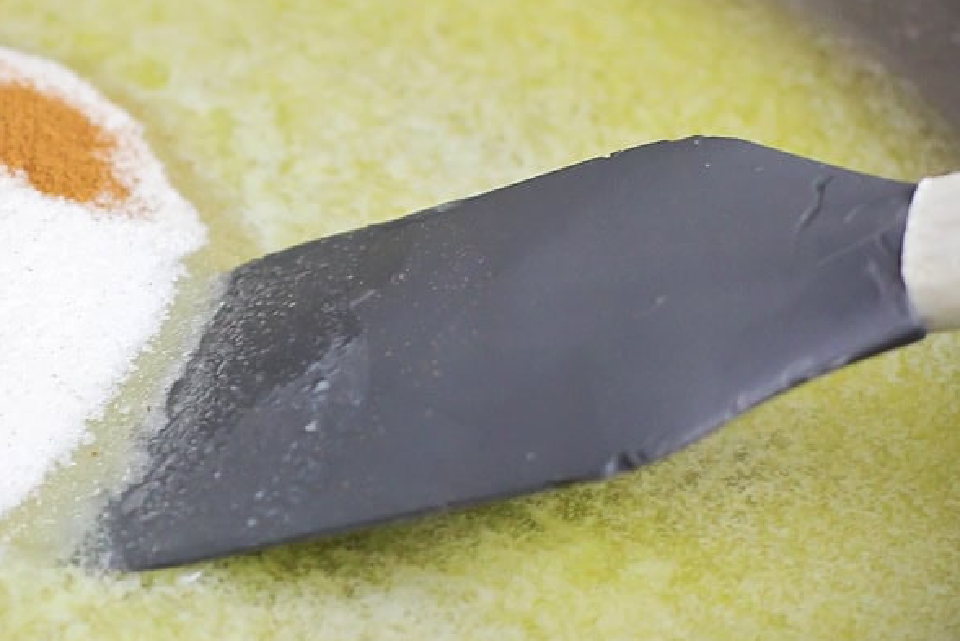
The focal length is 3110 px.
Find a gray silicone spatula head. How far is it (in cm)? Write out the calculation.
Pixel: (514, 343)
Opposite edges: (110, 508), (908, 214)
Size in pixels = sqrt((908 - 110)^2 + (508 - 214)^2) = 850 px
Real size ≈ 9.0 cm
Distance from the camera = focal length * real size / size in pixels = 3110 * 9.0 / 850 = 32.9 cm
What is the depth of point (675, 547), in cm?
33.5
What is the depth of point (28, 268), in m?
0.351
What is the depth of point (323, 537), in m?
0.324
